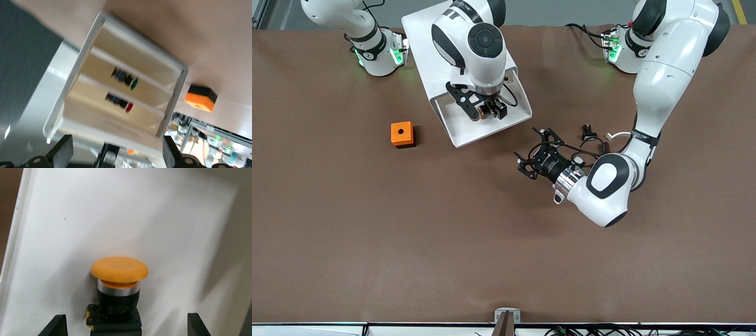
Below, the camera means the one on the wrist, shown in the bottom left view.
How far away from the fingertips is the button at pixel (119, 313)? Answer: 46 millimeters
